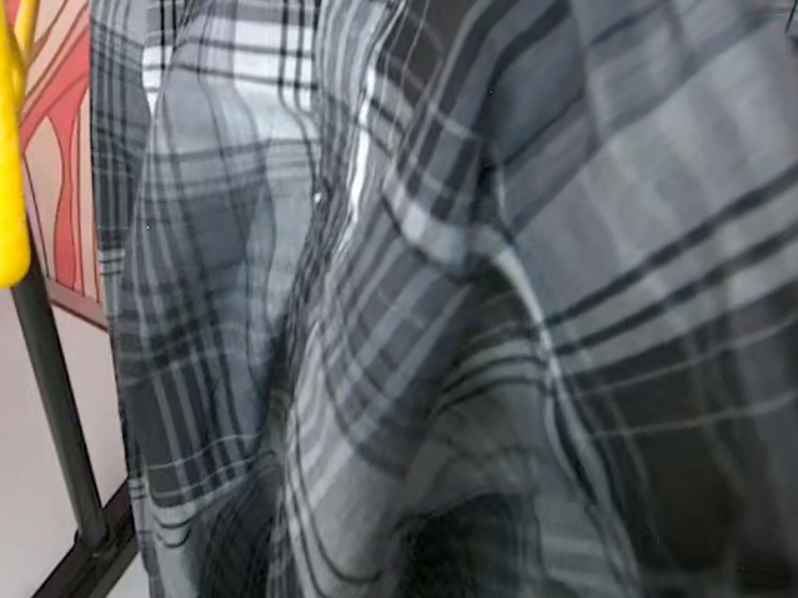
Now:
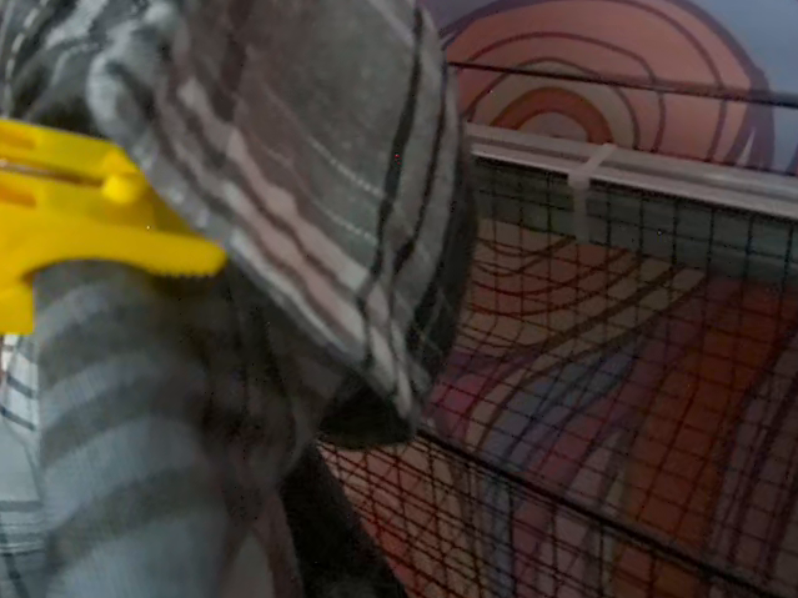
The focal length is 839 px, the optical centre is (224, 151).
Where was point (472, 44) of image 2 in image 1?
out of view
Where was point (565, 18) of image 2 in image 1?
out of view
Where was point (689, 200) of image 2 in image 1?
out of view
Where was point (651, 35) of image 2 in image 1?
out of view
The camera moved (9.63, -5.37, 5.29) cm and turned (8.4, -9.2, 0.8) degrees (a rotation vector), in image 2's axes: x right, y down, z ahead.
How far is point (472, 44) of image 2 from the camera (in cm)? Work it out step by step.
Same point in image 1: out of view, so can't triangulate
Depth ~ 42.6 cm
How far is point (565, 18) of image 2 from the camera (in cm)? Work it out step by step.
Same point in image 1: out of view, so can't triangulate
Depth ~ 39.0 cm
